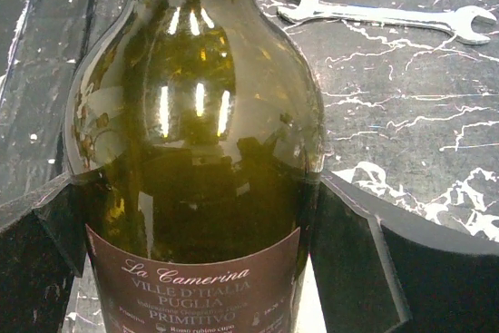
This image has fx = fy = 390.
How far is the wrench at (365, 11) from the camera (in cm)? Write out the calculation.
Actual size ≈ 13.9 cm
Edges: (297, 3), (471, 25)
Size in pixels = √((471 - 297)² + (25 - 3)²) = 175 px
Distance = focal length · actual size / size in pixels = 390 · 13.9 / 175 = 31.0 cm
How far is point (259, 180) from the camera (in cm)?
9.2
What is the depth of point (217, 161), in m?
0.09
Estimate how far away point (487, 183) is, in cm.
26.7
